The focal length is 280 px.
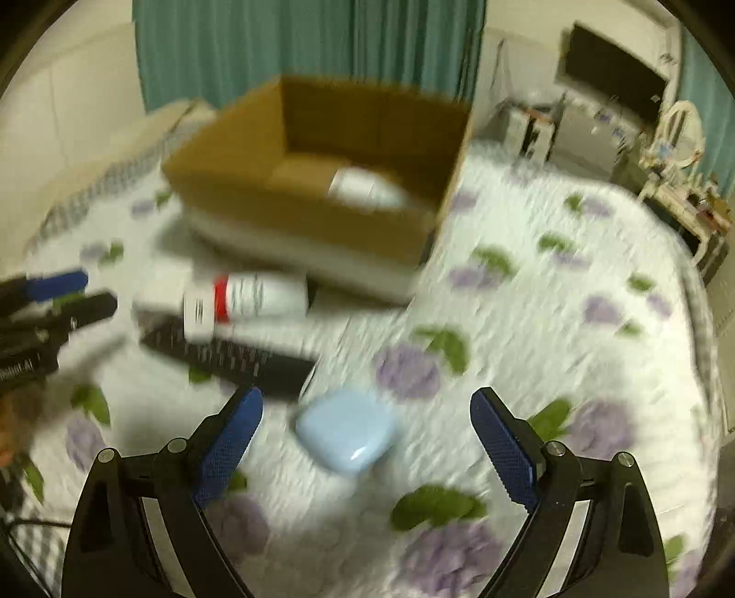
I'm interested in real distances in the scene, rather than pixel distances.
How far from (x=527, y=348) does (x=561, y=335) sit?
0.030m

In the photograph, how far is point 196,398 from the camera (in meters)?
0.156

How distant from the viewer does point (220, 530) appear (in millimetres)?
101

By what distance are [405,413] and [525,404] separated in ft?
0.242

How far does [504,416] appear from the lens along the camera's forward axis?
0.083 meters

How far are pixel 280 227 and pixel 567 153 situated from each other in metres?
1.660

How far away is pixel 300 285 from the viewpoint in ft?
0.687

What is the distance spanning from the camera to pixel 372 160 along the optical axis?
303 millimetres

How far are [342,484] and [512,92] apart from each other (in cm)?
207.3

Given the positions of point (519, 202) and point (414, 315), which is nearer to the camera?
point (414, 315)

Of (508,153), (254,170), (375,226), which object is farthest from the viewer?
(508,153)

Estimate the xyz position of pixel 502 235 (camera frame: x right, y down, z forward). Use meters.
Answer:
(0.136, -0.074, 0.256)

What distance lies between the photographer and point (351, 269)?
18.7 cm

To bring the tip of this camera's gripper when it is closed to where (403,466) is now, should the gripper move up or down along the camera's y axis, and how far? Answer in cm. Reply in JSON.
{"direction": "down", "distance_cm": 4.9}

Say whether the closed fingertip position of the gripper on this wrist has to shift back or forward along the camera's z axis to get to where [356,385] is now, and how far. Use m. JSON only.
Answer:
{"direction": "forward", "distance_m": 0.048}

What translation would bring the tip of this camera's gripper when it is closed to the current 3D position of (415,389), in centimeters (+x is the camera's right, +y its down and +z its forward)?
(2.9, 1.3, 4.0)

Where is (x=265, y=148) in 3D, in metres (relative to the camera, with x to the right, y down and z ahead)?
(-0.117, -0.185, 0.275)

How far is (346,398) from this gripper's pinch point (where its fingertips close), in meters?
0.029

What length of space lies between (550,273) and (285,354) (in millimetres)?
231

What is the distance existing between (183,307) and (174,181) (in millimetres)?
96

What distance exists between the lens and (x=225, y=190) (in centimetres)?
15.4

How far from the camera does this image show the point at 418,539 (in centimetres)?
10.4

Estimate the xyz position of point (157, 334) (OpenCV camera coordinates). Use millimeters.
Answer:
(-168, 20, 181)

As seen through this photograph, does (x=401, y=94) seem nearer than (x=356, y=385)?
No

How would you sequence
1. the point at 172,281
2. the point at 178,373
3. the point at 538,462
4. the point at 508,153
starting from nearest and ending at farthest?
the point at 538,462
the point at 178,373
the point at 172,281
the point at 508,153

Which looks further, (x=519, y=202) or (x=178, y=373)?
(x=519, y=202)

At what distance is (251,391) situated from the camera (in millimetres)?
98
